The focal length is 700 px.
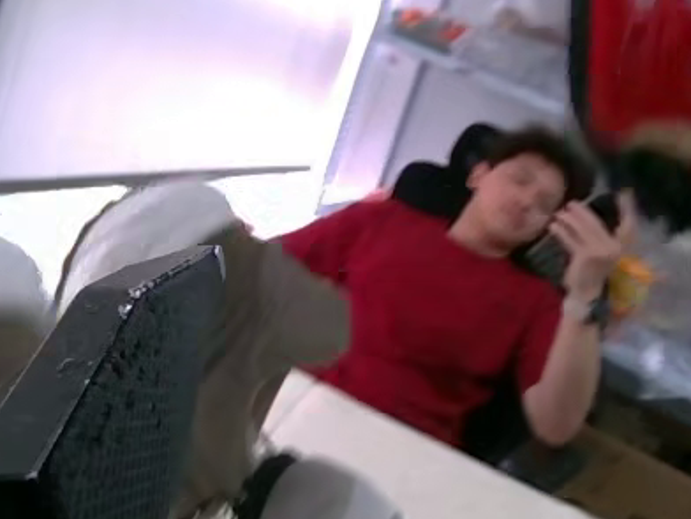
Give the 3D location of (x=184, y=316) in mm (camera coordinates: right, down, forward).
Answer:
(-20, 7, 89)

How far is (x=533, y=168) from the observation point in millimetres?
1329

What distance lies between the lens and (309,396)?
81.0cm

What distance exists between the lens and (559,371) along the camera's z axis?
3.556 feet

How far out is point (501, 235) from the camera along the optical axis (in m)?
1.33

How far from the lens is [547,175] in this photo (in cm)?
132.2

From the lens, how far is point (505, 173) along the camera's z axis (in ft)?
4.42

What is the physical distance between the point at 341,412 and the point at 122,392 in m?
0.75

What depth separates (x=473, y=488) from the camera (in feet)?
2.50

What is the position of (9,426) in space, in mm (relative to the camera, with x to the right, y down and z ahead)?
(-29, 14, 64)

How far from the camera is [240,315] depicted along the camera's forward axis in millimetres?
279

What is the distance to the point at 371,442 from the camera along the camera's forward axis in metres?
0.77

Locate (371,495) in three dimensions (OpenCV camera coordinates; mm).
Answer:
(12, 98, 300)
